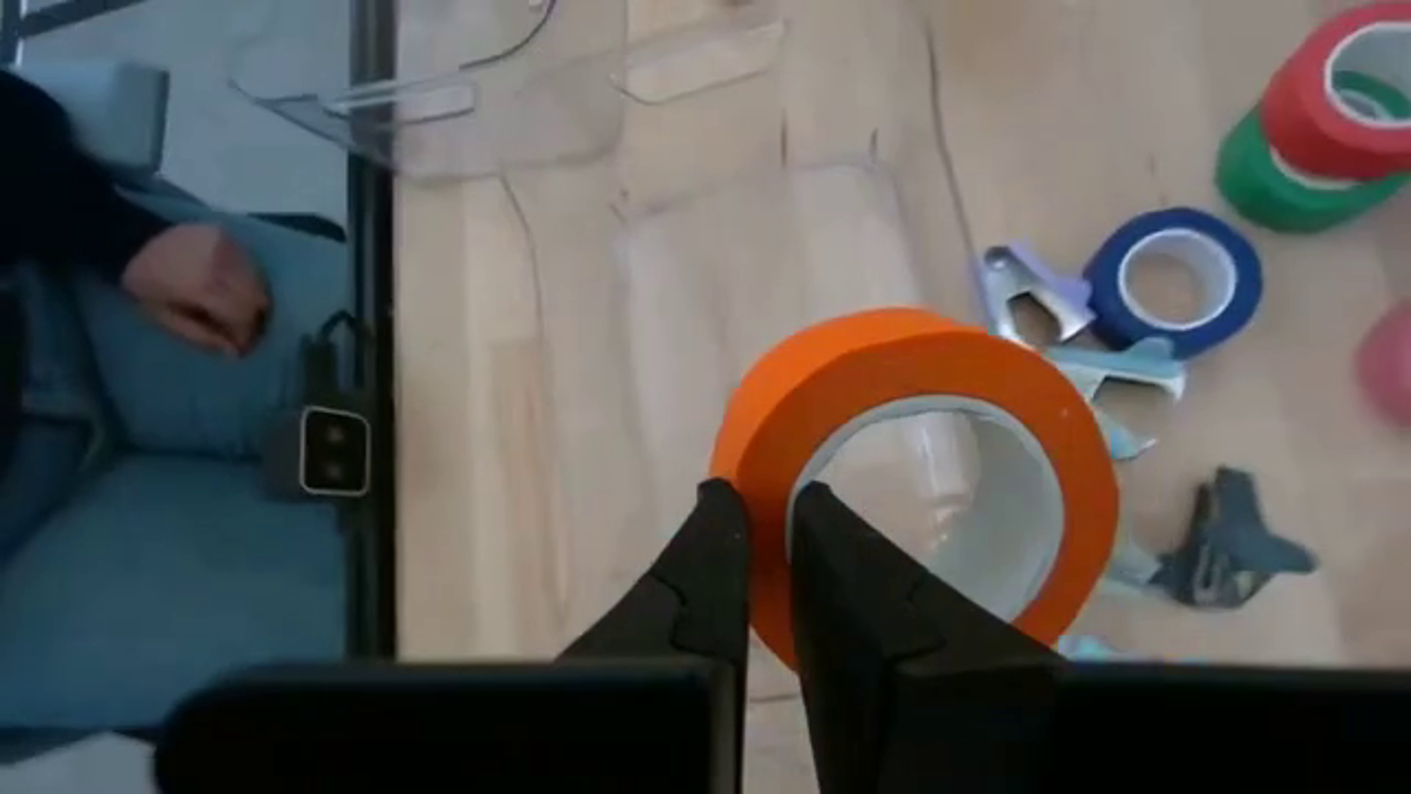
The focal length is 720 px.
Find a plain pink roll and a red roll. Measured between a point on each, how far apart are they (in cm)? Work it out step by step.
Plain pink roll: at (1383, 353), depth ≈ 27.8 cm
Red roll: at (1345, 144), depth ≈ 26.2 cm
Difference in the image plane ≈ 8.2 cm
Depth difference = 27.8 − 26.2 = 1.6 cm
Total distance = √(difference in the image plane² + depth difference²) = √(8.2² + 1.6²) = 8.4 cm
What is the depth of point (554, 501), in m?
0.364
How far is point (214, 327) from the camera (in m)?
0.385
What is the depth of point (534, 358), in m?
0.380
